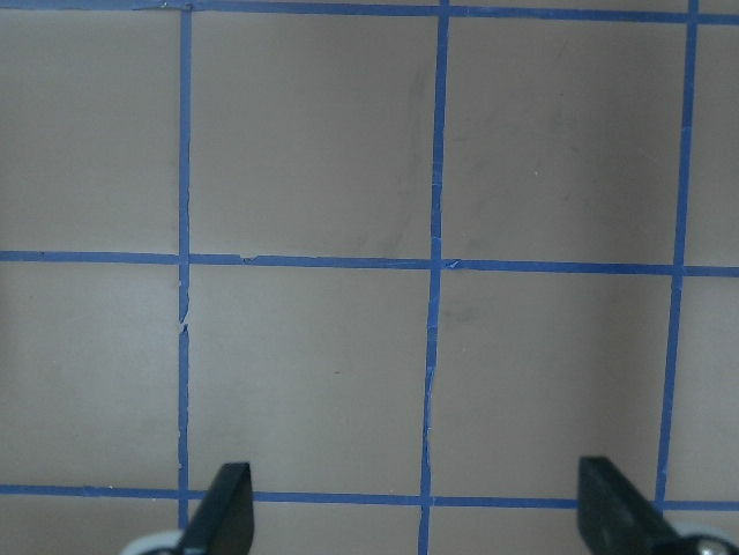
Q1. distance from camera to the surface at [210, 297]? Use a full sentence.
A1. Measured from the camera, the surface at [210, 297] is 52.2 centimetres away.

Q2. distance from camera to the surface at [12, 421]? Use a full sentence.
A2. Measured from the camera, the surface at [12, 421] is 53.1 centimetres away.

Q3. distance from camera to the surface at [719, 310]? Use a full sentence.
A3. Measured from the camera, the surface at [719, 310] is 52.5 centimetres away.

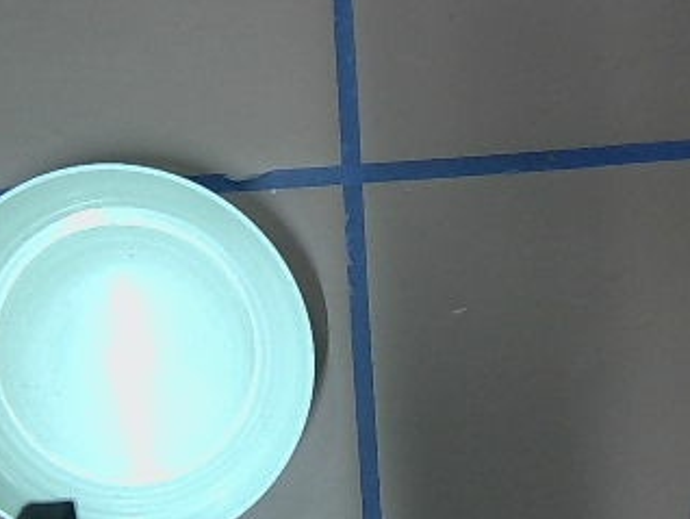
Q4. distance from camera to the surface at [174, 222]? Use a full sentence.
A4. Measured from the camera, the surface at [174, 222] is 50.2 centimetres away.

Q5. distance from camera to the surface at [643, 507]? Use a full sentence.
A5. Measured from the camera, the surface at [643, 507] is 53.5 centimetres away.

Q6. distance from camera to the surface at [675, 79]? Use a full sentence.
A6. Measured from the camera, the surface at [675, 79] is 50.8 centimetres away.

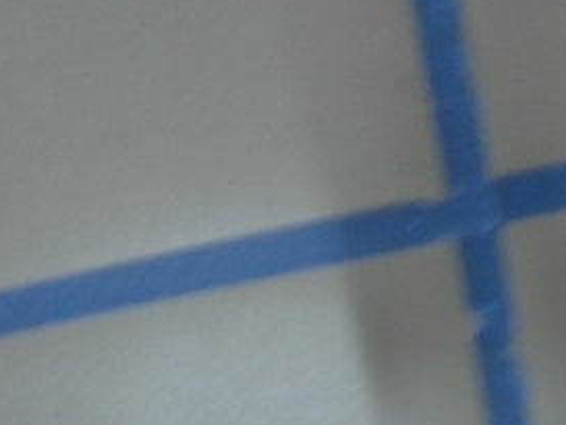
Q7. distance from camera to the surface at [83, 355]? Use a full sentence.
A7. Measured from the camera, the surface at [83, 355] is 21.9 centimetres away.

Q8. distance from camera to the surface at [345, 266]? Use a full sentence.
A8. Measured from the camera, the surface at [345, 266] is 20.5 centimetres away.

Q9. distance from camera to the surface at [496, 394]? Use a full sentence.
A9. Measured from the camera, the surface at [496, 394] is 20.1 centimetres away.

